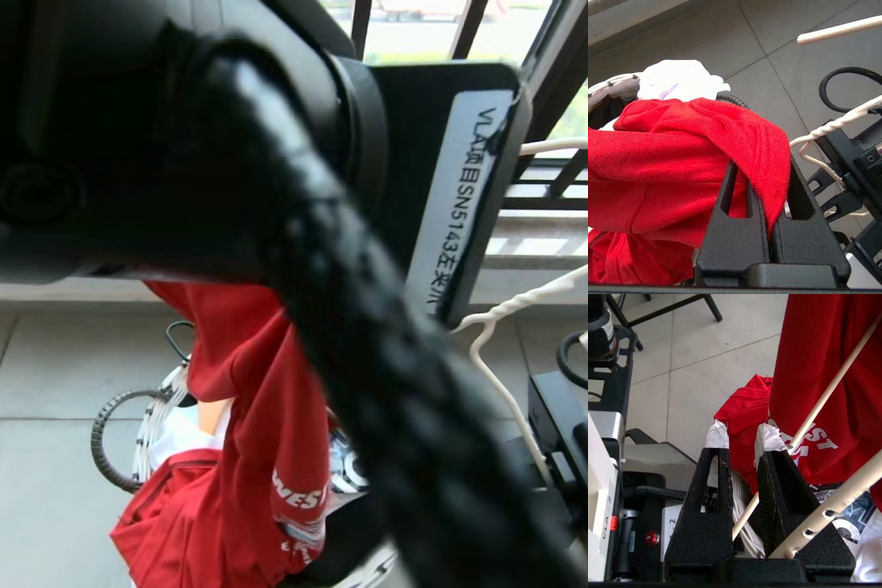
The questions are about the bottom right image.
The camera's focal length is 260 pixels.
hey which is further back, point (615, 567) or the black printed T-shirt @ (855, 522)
Point (615, 567)

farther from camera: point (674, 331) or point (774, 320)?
Point (674, 331)

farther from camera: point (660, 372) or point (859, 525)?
Point (660, 372)

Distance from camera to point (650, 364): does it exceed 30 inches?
Yes

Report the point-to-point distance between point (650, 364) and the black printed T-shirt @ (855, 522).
43.7 inches

